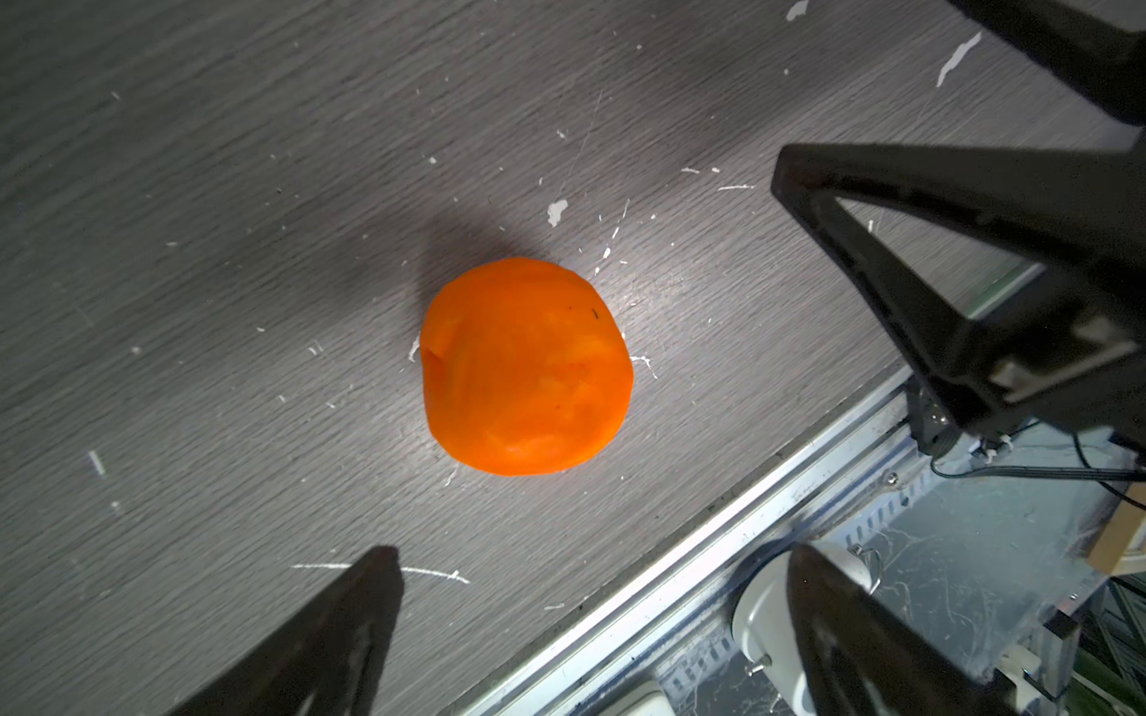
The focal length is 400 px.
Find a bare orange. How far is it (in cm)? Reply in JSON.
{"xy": [527, 366], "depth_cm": 11.0}
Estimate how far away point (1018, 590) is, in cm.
45.3
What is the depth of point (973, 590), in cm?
41.0
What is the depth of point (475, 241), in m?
0.158
